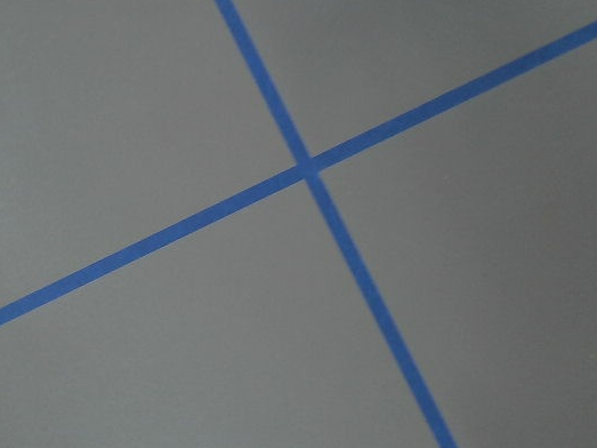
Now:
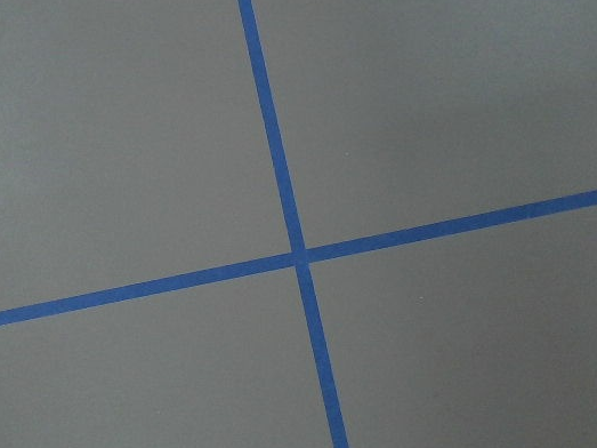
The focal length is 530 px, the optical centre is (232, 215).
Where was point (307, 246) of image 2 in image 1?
[312, 154]
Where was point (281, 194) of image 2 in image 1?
[270, 104]
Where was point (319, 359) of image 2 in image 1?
[354, 269]
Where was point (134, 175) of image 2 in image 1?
[102, 124]
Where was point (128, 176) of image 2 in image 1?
[96, 127]
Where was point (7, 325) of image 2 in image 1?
[9, 322]
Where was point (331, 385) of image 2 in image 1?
[373, 293]
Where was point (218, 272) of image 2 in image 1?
[224, 206]
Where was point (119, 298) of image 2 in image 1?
[124, 262]
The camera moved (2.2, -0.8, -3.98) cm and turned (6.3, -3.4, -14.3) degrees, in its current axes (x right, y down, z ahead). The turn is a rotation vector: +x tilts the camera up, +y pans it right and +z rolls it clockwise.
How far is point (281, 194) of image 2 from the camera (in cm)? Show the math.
Match in image 1: (270, 104)
Lens distortion: small
Corrected for the turn = (270, 104) rotated by (-6.3, 3.4, 14.3) degrees = (320, 179)
Parallax in x = 320 - 281 = 39 px
Pixels from centre = 320 - 232 = 88 px
Depth = (focal length × move right - pixels from centre × move ahead) / parallax = (530 × 2.2 - 88 × (-3.98)) / 39 = (1166 - (-350.24)) / 39 = 1516.24 / 39 = 38.9 cm
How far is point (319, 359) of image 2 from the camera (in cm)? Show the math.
Match in image 1: (354, 269)
Lens distortion: small
Corrected for the turn = (354, 269) rotated by (-6.3, 3.4, 14.3) degrees = (365, 363)
Parallax in x = 365 - 319 = 46 px
Pixels from centre = 365 - 232 = 133 px
Depth = (focal length × move right - pixels from centre × move ahead) / parallax = (530 × 2.2 - 133 × (-3.98)) / 46 = (1166 - (-529.34)) / 46 = 1695.34 / 46 = 36.9 cm
